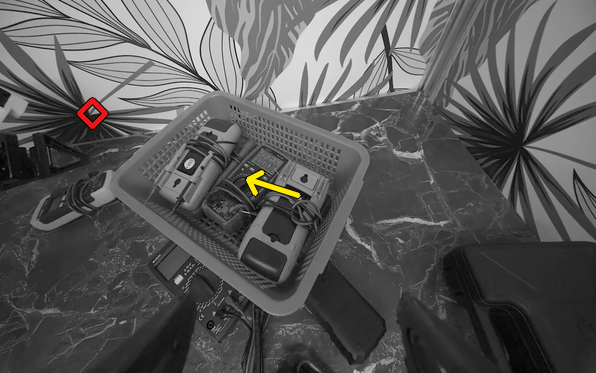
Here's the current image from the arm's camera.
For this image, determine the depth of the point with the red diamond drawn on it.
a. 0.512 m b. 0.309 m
a
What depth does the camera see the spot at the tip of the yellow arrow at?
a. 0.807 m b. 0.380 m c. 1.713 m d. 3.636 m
b
